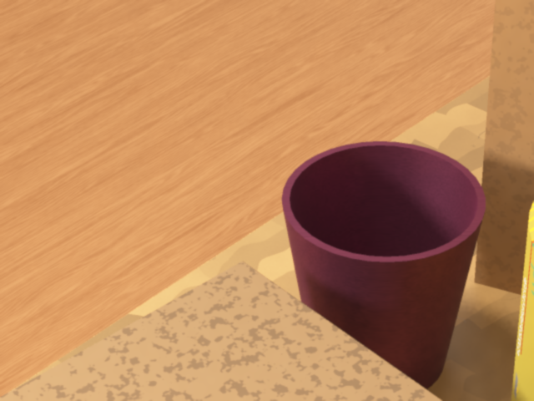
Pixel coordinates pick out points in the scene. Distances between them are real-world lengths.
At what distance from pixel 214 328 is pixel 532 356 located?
0.363 ft

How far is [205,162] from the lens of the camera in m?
2.01

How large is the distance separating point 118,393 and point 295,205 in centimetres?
12.1

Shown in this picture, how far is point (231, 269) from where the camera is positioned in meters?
0.59

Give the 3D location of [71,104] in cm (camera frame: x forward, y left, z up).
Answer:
(212.7, 25.8, 12.6)

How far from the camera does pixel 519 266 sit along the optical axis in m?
0.68

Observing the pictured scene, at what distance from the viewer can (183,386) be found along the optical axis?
541mm

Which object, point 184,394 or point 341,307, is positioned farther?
point 341,307

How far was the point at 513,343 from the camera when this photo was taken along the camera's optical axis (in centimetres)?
66.3

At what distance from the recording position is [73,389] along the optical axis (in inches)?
21.29

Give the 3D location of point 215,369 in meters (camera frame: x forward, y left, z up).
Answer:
(0.547, 0.017, -0.057)

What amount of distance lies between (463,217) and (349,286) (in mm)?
62

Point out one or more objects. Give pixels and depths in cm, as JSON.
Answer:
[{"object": "cup", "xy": [385, 221], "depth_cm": 65.5}]

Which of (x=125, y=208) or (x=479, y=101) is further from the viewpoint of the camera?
(x=125, y=208)

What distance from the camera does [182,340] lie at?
0.56 metres

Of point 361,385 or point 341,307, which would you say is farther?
point 341,307

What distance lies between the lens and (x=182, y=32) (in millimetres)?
2274

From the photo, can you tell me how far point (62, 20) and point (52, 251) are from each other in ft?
1.76
